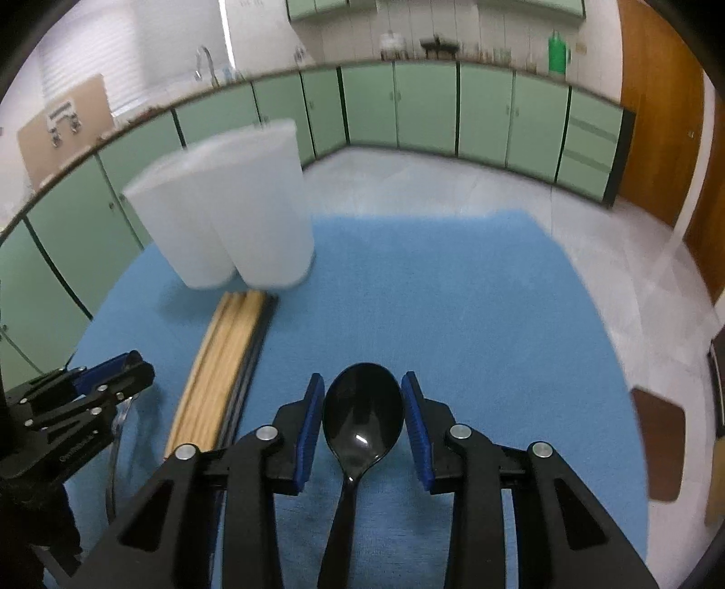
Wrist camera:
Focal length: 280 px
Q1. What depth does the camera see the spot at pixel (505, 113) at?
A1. approximately 1285 millimetres

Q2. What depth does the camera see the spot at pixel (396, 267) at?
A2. approximately 237 millimetres

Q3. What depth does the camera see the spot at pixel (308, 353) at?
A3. approximately 188 millimetres

